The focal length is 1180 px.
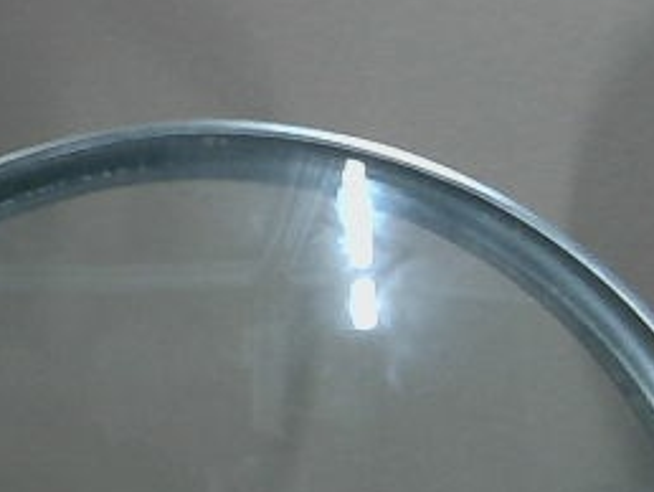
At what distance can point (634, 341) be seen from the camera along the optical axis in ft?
0.73

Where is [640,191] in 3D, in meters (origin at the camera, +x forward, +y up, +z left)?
(0.306, 0.014, -0.076)

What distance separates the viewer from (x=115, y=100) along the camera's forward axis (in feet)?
0.93

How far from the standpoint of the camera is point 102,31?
28.3 centimetres

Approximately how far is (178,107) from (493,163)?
79mm

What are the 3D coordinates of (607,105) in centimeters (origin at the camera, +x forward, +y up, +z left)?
(30.4, 3.5, -6.8)

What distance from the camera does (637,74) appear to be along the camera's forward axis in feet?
1.00

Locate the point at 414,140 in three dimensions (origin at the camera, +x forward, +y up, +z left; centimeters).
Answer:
(29.7, 2.6, -2.1)

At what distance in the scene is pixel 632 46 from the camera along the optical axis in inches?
12.02

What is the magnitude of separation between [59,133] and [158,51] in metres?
0.03

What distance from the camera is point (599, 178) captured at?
0.30 metres

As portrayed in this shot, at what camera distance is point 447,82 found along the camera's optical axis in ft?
0.98

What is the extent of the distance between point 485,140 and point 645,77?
43 millimetres

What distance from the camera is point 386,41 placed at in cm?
29.5

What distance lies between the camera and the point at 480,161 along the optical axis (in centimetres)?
29.9
